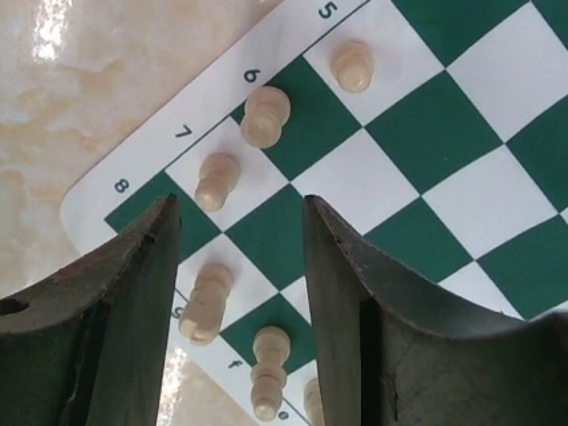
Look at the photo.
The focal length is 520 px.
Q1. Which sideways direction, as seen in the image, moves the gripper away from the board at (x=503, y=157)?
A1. Left.

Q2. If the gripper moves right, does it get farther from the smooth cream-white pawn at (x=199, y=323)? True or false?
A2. True.

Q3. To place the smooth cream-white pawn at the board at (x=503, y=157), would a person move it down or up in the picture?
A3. Up.

